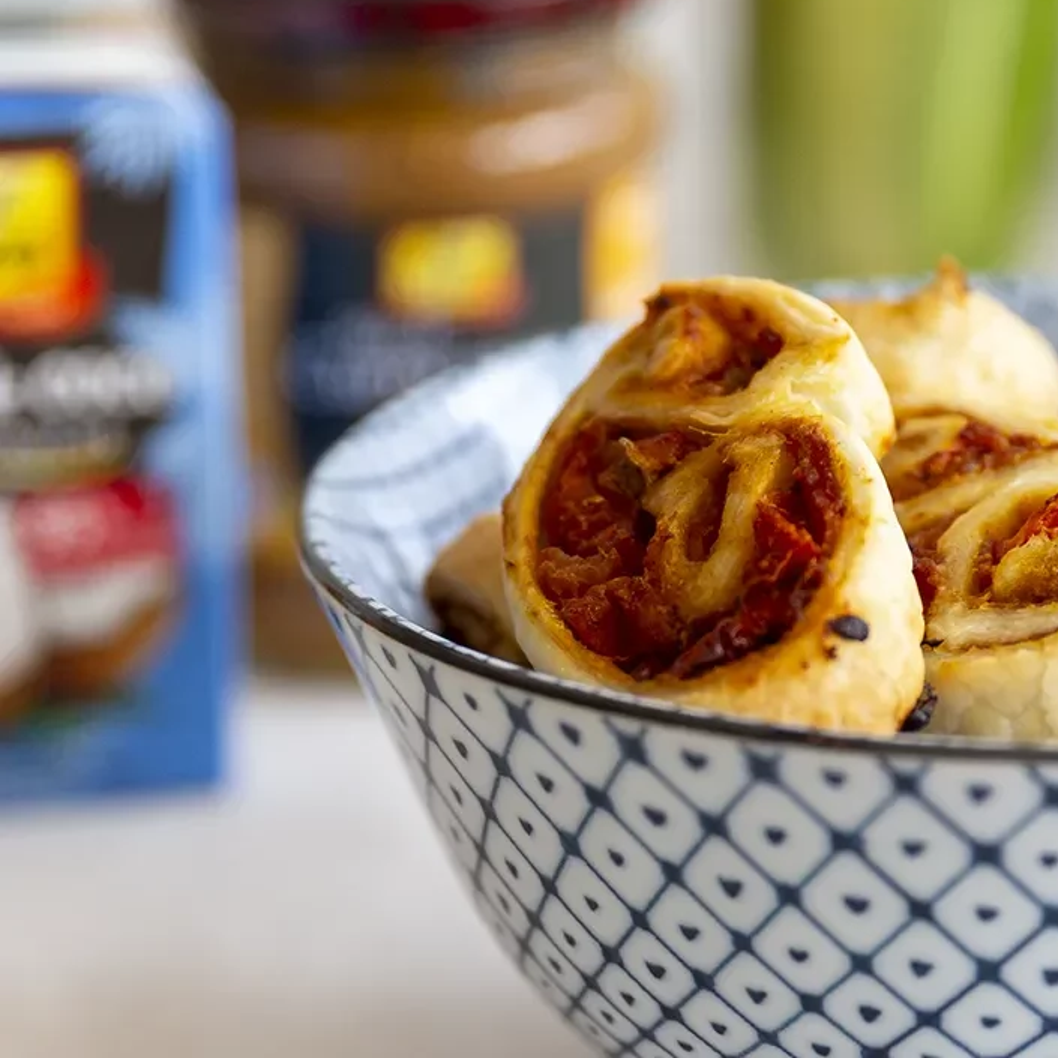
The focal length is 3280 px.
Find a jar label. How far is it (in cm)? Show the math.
Pixel: (413, 311)
Opposite edges: (248, 389), (653, 203)
Apparent size = √((653 - 248)² + (389 - 203)²) = 446 px
True size ≈ 6.6 cm
Depth = focal length · true size / apparent size = 3280 · 6.6 / 446 = 48.5 cm
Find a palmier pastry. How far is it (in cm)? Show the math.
Pixel: (721, 519)
Opposite edges: (653, 303), (784, 722)
Apparent size = √((784 - 653)² + (722 - 303)²) = 439 px
True size ≈ 4.4 cm
Depth = focal length · true size / apparent size = 3280 · 4.4 / 439 = 32.9 cm
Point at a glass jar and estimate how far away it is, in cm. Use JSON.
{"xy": [411, 150], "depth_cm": 47.8}
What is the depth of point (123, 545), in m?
0.456
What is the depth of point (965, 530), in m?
0.336
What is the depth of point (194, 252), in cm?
45.0
